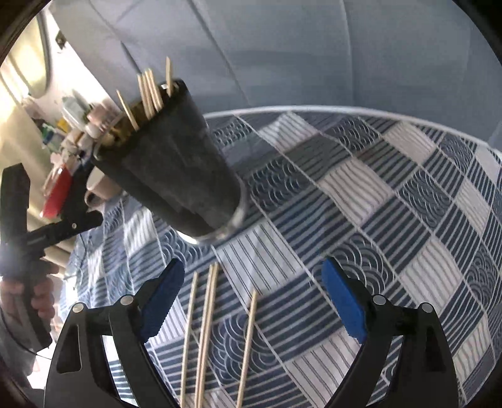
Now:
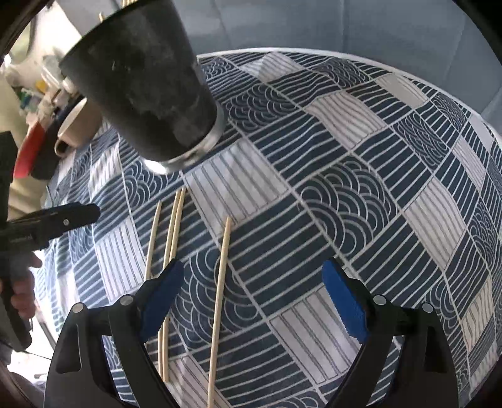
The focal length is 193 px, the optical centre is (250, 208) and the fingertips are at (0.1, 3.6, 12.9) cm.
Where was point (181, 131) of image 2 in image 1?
[209, 216]
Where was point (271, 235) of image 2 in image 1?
[288, 304]
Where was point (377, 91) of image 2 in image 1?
[386, 151]
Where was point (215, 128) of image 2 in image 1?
[240, 206]
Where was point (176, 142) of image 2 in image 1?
[206, 224]
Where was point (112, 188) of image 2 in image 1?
[149, 251]
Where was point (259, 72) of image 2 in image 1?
[276, 140]
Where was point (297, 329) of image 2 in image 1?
[305, 371]
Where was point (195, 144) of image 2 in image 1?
[223, 224]
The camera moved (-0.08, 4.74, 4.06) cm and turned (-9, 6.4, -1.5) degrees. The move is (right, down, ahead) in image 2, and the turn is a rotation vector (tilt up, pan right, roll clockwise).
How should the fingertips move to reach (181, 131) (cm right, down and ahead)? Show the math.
Same point in image 1: (209, 216)
Lens distortion: too large to triangulate
Estimated depth: about 15.6 cm
Right of the camera: about -6.1 cm
Down from the camera: about -6.9 cm
Offset = (right, down, depth) - fingertips = (-6.1, -6.9, 15.6) - (0.1, 3.6, 12.9) = (-6.2, -10.5, 2.7) cm
Between the fingers? no
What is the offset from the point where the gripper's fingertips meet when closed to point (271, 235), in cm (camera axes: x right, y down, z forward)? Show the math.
Same point in image 1: (288, 304)
Lens distortion: too large to triangulate
Estimated depth: about 14.9 cm
Right of the camera = (x - centre x) * depth / focal length = (271 - 250) * 14.9 / 193 = 1.6 cm
Down from the camera = (y - centre y) * depth / focal length = (235 - 208) * 14.9 / 193 = 2.1 cm
Offset = (right, down, depth) - fingertips = (1.6, 2.1, 14.9) - (0.1, 3.6, 12.9) = (1.5, -1.5, 2.0) cm
Between the fingers? no
